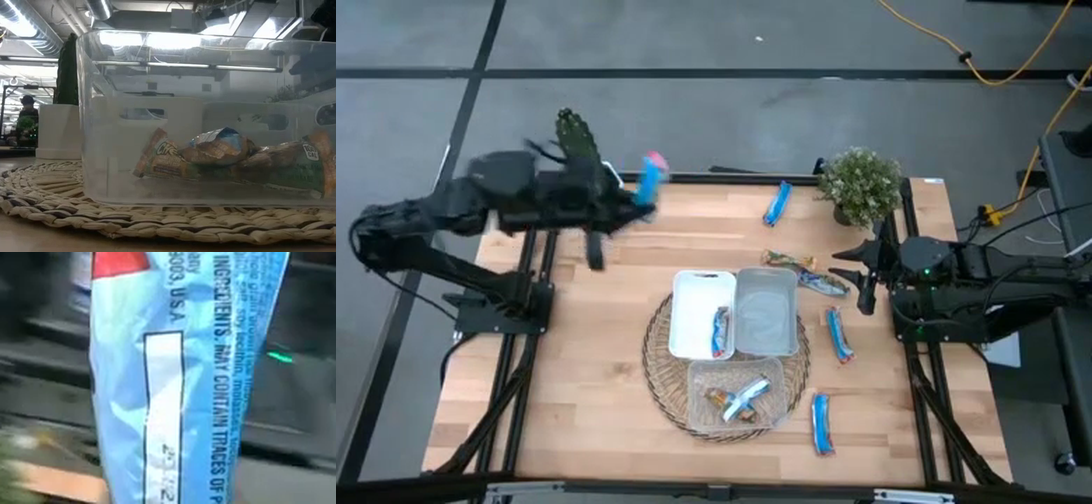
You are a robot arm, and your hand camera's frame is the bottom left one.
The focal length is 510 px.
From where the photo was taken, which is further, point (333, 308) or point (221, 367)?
point (333, 308)

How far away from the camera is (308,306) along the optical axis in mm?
3555

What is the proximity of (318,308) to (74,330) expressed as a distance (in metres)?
2.641

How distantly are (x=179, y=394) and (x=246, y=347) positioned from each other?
12mm

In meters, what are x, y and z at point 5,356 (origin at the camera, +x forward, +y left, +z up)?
(1.098, 0.360, 0.048)

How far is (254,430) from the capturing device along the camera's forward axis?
1.097 m

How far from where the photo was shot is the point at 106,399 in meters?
0.081

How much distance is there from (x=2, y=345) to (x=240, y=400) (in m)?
1.117

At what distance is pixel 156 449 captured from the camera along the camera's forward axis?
7.7 centimetres

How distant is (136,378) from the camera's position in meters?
0.078

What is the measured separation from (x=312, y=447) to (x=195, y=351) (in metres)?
1.041

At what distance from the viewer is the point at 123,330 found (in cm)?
7.9

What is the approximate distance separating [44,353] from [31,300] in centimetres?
16.6

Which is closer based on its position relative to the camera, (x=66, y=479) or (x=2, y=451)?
(x=2, y=451)

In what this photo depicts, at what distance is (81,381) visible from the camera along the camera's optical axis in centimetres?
108.4

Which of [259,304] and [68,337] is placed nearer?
[259,304]

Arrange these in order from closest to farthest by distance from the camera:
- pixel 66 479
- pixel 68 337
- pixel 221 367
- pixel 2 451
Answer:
pixel 221 367 → pixel 2 451 → pixel 66 479 → pixel 68 337

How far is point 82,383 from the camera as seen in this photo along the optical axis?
42.75 inches

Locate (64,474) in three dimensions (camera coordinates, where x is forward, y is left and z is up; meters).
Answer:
(0.938, 0.198, -0.183)

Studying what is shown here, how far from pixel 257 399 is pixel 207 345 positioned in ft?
3.856

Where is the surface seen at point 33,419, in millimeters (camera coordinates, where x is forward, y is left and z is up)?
(2869, 779, -239)

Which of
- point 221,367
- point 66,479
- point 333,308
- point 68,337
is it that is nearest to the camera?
point 221,367

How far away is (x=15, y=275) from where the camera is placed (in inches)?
42.87
